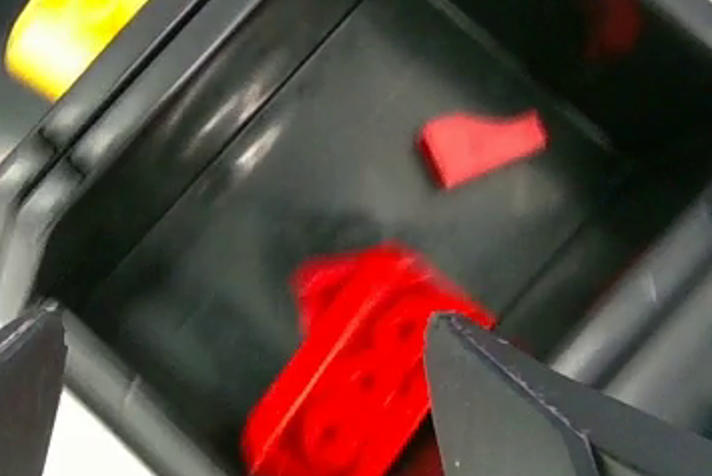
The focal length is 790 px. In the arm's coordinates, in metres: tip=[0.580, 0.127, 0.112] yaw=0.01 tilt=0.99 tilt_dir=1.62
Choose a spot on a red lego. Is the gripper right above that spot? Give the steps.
Red lego: at (341, 412)
Going straight down, the gripper lands at: (268, 327)
Offset right in the image ≈ 0.021 m
Offset up in the image ≈ -0.021 m
Image right, in the arm's axes = (cos(yaw), sin(yaw)) = (cos(0.01), sin(0.01)) = (1.000, 0.010)
Image up, in the arm's axes = (-sin(yaw), cos(yaw)) = (-0.010, 1.000)
Move = offset right × image right + offset up × image up = 0.021 × (1.000, 0.010) + (-0.021) × (-0.010, 1.000) = (0.021, -0.021) m
Target = tip + move = (0.580, 0.127) + (0.021, -0.021) = (0.601, 0.106) m
Length of the move = √(0.021² + (-0.021)²) = 0.030 m
Lined up (within 0.02 m)? 0.030 ≥ 0.02, so no
